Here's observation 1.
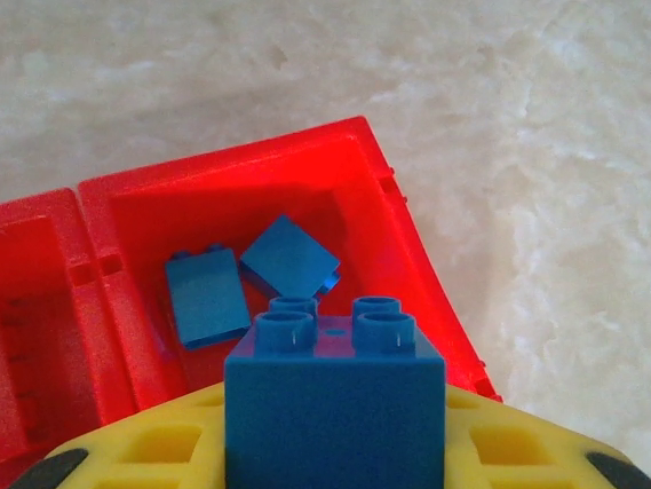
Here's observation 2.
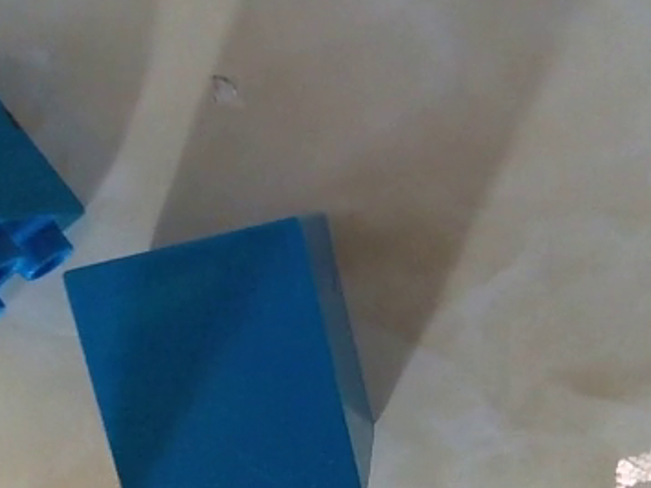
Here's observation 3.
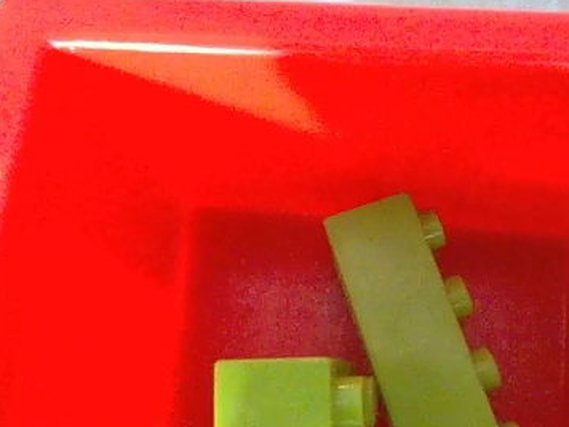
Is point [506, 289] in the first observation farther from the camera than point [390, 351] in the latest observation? yes
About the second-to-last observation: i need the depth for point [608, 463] 11.8 centimetres
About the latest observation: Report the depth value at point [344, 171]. 13.1 centimetres
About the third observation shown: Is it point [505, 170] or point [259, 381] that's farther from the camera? point [505, 170]
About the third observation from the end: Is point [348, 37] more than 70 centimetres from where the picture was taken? no
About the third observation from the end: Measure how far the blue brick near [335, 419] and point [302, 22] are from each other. 30.4 centimetres
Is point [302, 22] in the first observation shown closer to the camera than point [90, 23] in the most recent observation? no
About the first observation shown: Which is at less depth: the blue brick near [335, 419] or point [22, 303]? the blue brick near [335, 419]
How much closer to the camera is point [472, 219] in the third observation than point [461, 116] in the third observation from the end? 16.2 centimetres
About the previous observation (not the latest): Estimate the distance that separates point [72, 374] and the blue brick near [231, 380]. 4.8 centimetres
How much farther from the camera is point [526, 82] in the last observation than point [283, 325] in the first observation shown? 2.6 centimetres
